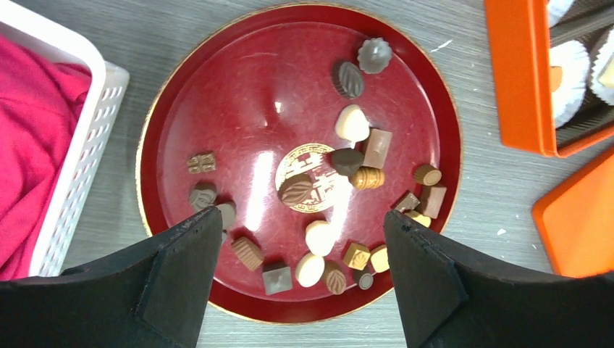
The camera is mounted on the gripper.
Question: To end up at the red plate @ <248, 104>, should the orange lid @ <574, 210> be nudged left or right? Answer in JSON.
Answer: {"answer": "left"}

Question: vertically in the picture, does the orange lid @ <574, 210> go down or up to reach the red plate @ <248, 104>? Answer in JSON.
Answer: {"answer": "up"}

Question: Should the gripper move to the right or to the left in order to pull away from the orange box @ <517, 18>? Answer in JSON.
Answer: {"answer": "left"}

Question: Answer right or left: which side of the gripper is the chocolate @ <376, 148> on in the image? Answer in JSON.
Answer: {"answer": "right"}

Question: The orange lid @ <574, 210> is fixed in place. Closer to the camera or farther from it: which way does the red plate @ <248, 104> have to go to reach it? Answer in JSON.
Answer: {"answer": "farther"}

